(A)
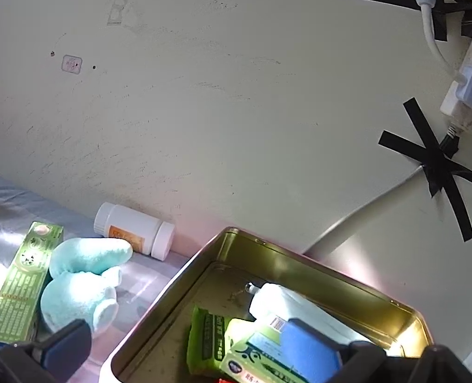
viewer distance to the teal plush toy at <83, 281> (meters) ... 0.26
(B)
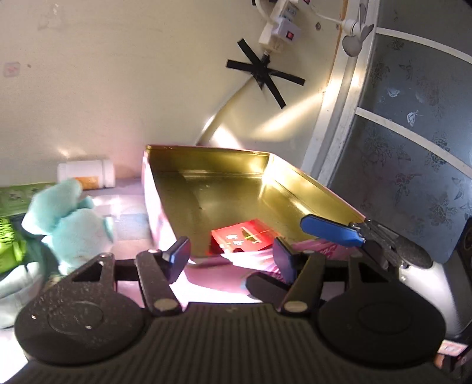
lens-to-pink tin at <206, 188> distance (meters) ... 0.43
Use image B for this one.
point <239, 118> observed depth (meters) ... 0.48
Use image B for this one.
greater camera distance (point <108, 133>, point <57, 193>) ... point <108, 133>
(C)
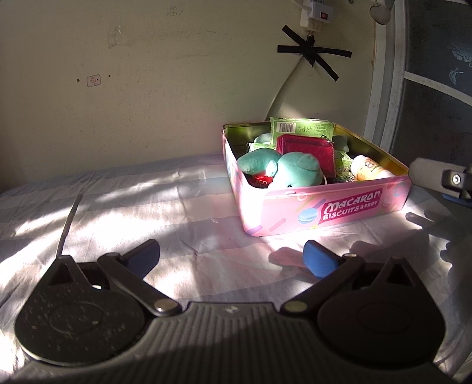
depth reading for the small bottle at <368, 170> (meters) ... 0.34
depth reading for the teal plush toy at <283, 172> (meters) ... 0.27
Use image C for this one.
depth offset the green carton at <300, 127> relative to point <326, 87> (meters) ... -0.11
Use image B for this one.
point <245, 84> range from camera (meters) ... 0.43
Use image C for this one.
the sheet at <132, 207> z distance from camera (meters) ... 0.34
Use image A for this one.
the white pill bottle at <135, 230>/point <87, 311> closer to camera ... point <87, 311>
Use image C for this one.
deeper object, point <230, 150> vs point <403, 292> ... point <230, 150>
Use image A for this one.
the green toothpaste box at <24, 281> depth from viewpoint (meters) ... 0.27
